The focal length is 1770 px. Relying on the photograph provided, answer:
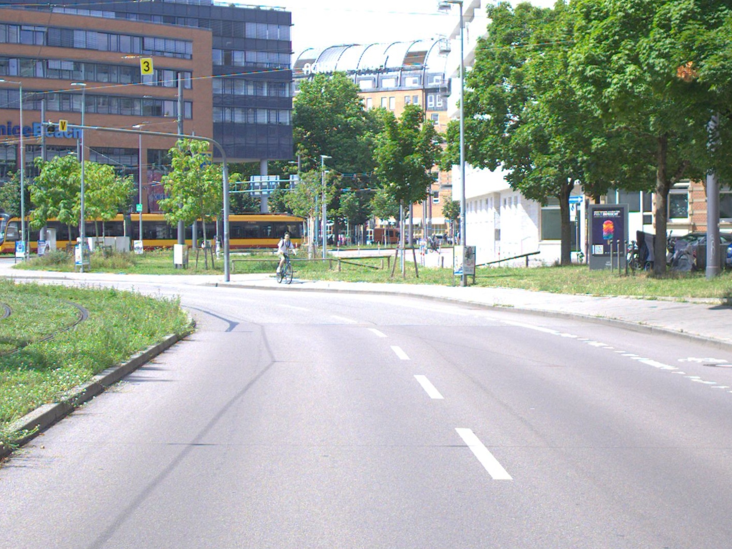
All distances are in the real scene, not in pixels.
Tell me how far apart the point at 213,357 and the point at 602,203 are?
2233 inches

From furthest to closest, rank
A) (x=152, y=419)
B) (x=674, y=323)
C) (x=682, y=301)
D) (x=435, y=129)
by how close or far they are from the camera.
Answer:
1. (x=435, y=129)
2. (x=682, y=301)
3. (x=674, y=323)
4. (x=152, y=419)

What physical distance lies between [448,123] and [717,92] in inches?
1025

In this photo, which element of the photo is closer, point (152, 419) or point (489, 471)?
point (489, 471)

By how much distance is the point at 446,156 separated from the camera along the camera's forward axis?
61451mm

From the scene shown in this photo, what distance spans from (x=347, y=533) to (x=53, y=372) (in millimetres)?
7963

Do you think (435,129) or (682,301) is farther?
(435,129)

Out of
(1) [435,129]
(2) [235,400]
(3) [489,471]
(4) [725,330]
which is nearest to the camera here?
(3) [489,471]

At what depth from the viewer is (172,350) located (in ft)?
74.7

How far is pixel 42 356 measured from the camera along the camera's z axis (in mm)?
19548

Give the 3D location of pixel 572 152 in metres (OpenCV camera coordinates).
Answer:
(7.40, -4.36, 63.45)

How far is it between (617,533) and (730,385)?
1025 cm

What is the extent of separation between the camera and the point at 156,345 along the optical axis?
22.1 m

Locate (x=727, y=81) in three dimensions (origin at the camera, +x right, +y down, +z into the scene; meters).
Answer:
(7.15, -3.79, 35.16)

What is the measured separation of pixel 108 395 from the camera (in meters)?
15.7

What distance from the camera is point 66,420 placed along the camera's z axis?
556 inches

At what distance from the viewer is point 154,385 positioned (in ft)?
58.2

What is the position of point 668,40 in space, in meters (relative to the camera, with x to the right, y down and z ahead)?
(5.81, -4.47, 34.12)

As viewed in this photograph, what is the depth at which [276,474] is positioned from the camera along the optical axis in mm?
11250

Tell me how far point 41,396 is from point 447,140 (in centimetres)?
4809

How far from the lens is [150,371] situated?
62.6 feet

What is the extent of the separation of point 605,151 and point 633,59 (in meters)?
22.1
